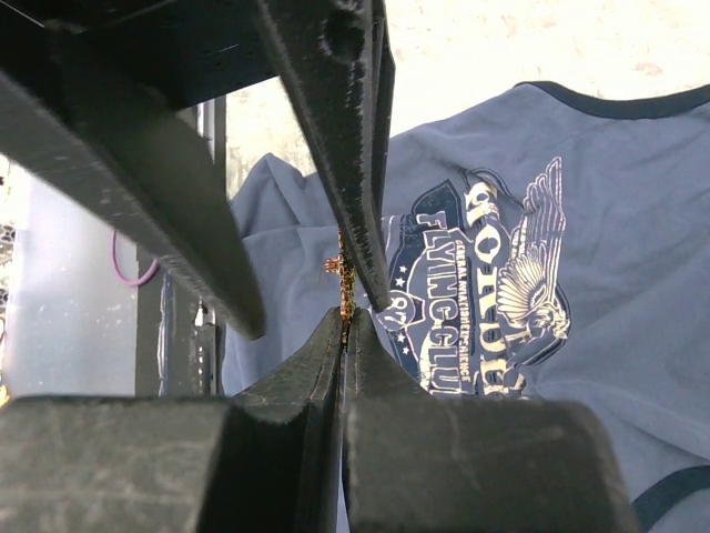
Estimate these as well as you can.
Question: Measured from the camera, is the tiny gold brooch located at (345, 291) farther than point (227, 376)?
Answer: no

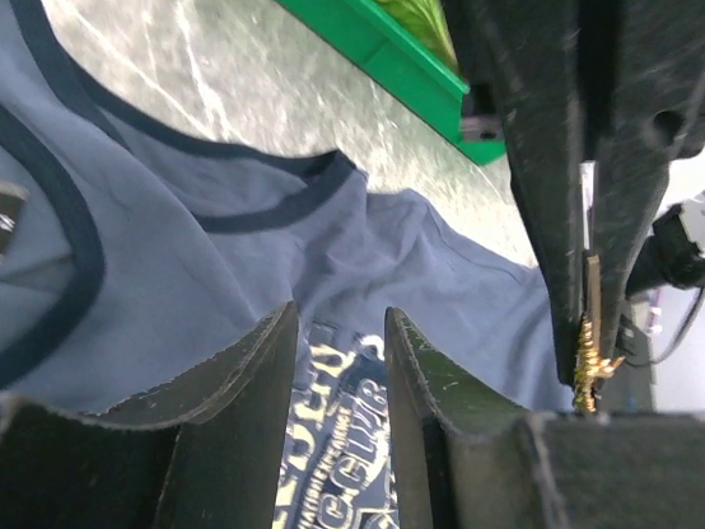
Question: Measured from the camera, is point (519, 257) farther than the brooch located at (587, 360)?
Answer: yes

